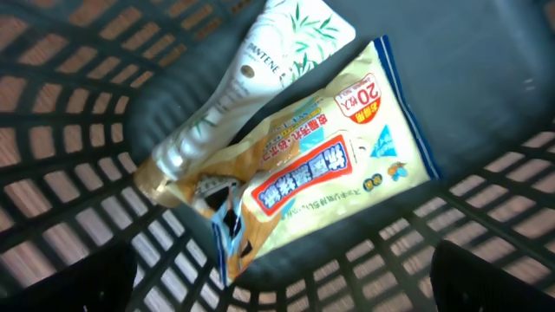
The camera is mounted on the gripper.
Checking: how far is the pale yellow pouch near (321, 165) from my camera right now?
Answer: Estimated at 238 mm.
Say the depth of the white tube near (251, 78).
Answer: About 212 mm from the camera.
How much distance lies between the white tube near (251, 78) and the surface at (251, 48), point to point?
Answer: Around 25 mm.
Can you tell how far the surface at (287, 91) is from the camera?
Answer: I'd say 261 mm.
